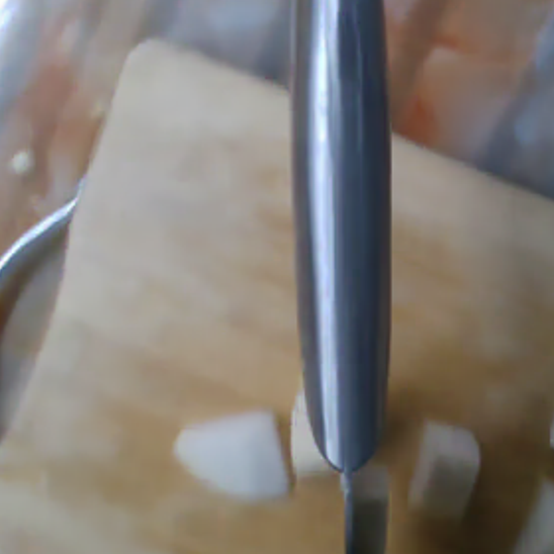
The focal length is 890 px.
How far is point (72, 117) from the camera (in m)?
0.30
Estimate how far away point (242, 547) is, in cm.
30.7
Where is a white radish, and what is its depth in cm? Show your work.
Location: (230, 456)
Edges: (191, 470), (281, 450)
Size in the image = sqrt((281 - 191)^2 + (470 - 450)^2) = 92 px
Actual size: about 3.2 cm
Depth = focal length * actual size / size in the image = 890 * 3.2 / 92 = 31.0 cm
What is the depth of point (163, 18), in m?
0.29
